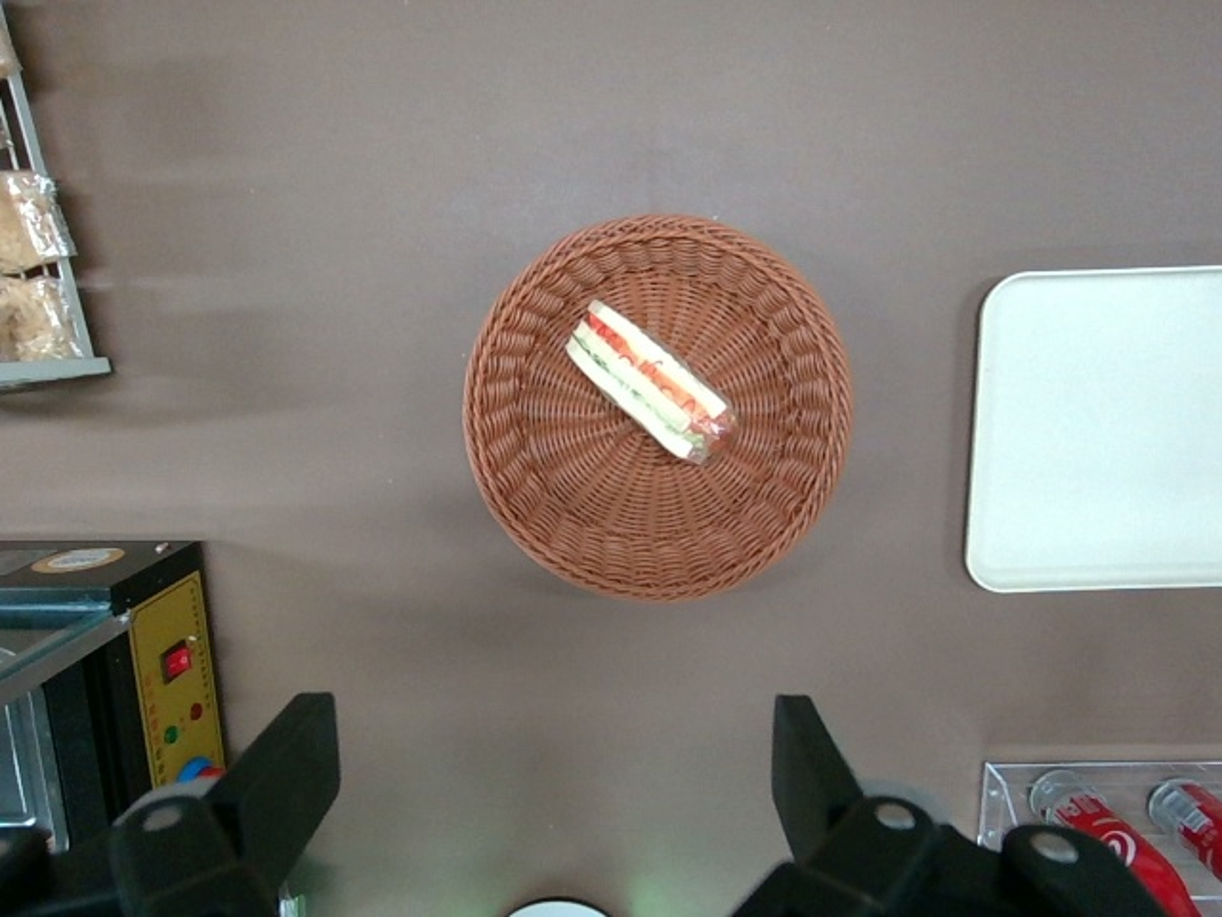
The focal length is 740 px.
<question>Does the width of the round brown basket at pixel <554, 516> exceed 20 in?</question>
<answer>Nope.</answer>
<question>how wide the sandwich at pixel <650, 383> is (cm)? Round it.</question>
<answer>5 cm.</answer>
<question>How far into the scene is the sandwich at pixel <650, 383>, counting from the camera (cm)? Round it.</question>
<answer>51 cm.</answer>
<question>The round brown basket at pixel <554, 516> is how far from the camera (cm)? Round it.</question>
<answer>61 cm.</answer>
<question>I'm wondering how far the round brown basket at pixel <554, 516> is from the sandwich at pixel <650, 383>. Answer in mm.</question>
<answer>159 mm.</answer>
